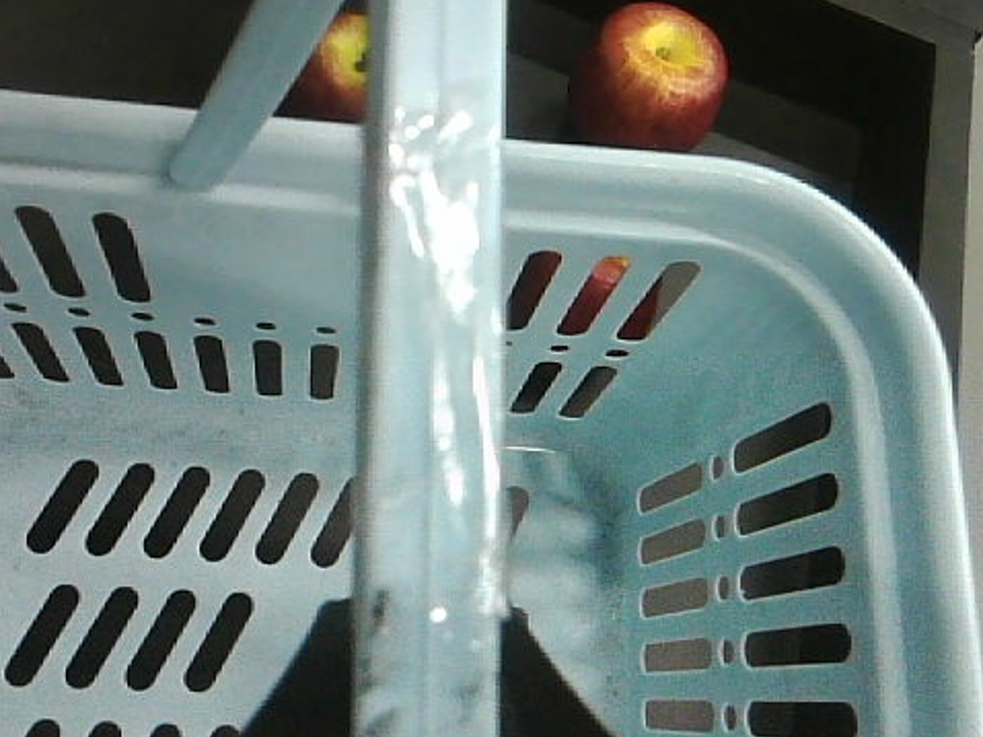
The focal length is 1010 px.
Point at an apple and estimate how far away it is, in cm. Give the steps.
Pixel: (648, 85)
Edges: (577, 67), (726, 84)
Apparent size = √((726 - 577)² + (84 - 67)²) = 150 px
Physical size ≈ 7.5 cm
Distance = focal length × physical size / apparent size = 1010 × 7.5 / 150 = 50.5 cm
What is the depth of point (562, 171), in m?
0.220
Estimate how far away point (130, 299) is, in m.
0.266
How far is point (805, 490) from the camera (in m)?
0.245
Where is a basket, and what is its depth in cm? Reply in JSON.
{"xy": [73, 388], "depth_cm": 32.3}
